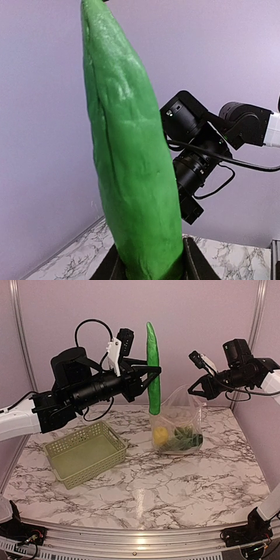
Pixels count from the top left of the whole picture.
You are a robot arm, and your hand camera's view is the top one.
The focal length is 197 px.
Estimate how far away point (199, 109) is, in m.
0.281
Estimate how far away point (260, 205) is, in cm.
59.8
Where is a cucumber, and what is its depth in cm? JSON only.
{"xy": [129, 157], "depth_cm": 5.9}
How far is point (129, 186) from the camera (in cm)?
6.0
